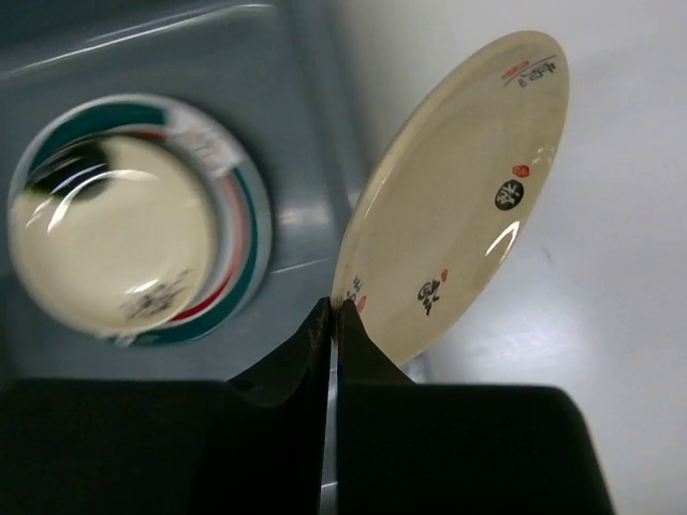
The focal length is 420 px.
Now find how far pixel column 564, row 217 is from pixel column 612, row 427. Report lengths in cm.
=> 20.9 cm
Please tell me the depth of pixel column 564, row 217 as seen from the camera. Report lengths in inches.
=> 14.1 in
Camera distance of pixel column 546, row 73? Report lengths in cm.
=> 14.3 cm
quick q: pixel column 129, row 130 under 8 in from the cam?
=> No
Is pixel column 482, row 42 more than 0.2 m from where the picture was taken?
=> Yes
